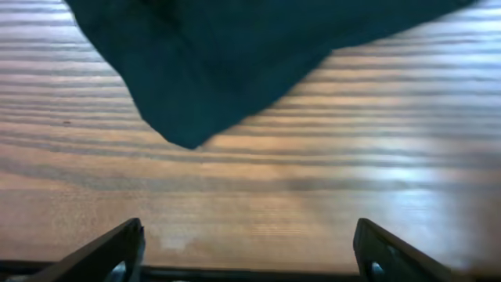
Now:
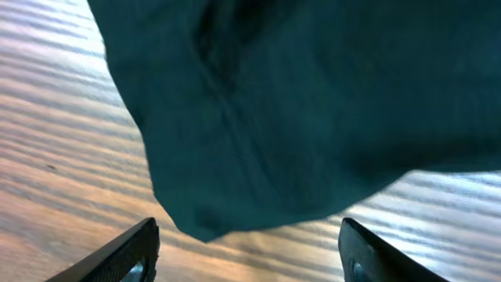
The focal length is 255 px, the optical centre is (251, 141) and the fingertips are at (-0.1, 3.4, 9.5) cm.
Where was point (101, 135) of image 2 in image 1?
[94, 88]
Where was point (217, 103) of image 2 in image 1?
[171, 40]
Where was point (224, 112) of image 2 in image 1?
[178, 46]
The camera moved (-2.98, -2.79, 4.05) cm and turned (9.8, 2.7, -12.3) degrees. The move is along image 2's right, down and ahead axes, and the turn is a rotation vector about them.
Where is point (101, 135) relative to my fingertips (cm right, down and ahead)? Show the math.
In image 1: (94, 88)
Lens distortion: small
With the camera's turn undone = (94, 88) rotated by (-9.8, -2.7, 12.3) degrees = (93, 98)
Disparity in y = 98 - 135 = -37 px
Pixels from centre = 98 - 141 = -43 px
Depth = (focal length * move down - pixels from centre * move ahead) / disparity = (255 * (-2.79) - (-43) * 4.05) / (-37) = (-711.45 - (-174.15)) / (-37) = -537.3 / (-37) = 14.5 cm
Right of the camera = (x - centre x) * depth / focal length = (101 - 251) * 14.5 / 255 = -8.5 cm
Down from the camera = (y - centre y) * depth / focal length = (135 - 141) * 14.5 / 255 = -0.3 cm
From the fingertips = (right, down, depth) - fingertips = (-8.5, -0.3, 14.5) - (-0.1, 3.4, 9.5) = (-8.4, -3.7, 5.0) cm
Would closing now pinch that exact spot? no
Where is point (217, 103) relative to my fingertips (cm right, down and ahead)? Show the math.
In image 1: (171, 40)
Lens distortion: small
With the camera's turn undone = (171, 40) rotated by (-9.8, -2.7, 12.3) degrees = (181, 71)
Disparity in x = 181 - 217 = -36 px
Pixels from centre = 181 - 251 = -70 px
Depth = (focal length * move right - pixels from centre * move ahead) / disparity = (255 * (-2.98) - (-70) * 4.05) / (-36) = (-759.9 - (-283.5)) / (-36) = -476.4 / (-36) = 13.2 cm
Right of the camera = (x - centre x) * depth / focal length = (217 - 251) * 13.2 / 255 = -1.8 cm
Down from the camera = (y - centre y) * depth / focal length = (103 - 141) * 13.2 / 255 = -2.0 cm
From the fingertips = (right, down, depth) - fingertips = (-1.8, -2.0, 13.2) - (-0.1, 3.4, 9.5) = (-1.7, -5.4, 3.7) cm
Would closing now pinch that exact spot? no
